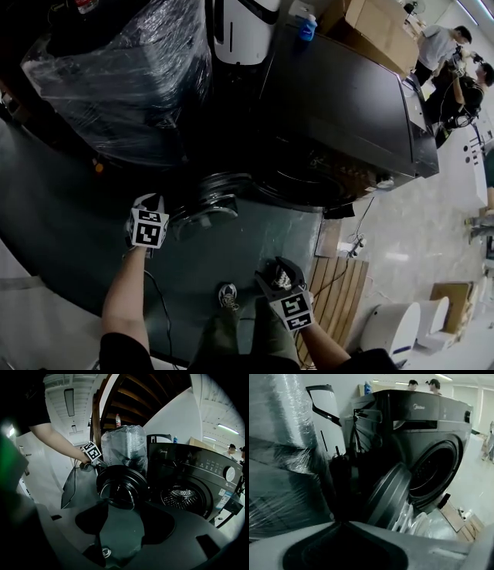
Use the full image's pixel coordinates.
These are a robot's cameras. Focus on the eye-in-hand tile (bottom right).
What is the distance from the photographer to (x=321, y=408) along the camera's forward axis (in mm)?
841

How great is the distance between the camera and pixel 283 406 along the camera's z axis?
0.209 metres

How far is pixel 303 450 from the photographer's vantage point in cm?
30.8

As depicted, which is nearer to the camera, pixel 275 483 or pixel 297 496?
pixel 275 483

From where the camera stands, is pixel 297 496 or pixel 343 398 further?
pixel 343 398

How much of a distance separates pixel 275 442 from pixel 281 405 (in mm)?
119

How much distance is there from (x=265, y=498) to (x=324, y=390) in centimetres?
109.6

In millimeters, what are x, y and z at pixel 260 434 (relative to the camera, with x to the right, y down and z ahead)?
(-301, -110, 172)

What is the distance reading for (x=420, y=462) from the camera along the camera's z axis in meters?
0.440

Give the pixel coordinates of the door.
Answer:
[389, 494]

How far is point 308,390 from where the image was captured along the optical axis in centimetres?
69.0

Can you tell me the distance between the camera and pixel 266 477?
21.8 cm

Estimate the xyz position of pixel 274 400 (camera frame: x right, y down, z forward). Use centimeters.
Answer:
(-26.2, -21.4, 17.3)

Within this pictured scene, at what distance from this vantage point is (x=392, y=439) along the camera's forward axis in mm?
348

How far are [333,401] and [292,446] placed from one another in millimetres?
970

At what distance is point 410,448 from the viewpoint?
0.386 metres

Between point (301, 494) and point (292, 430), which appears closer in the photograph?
point (292, 430)

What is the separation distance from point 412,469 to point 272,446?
0.528 metres
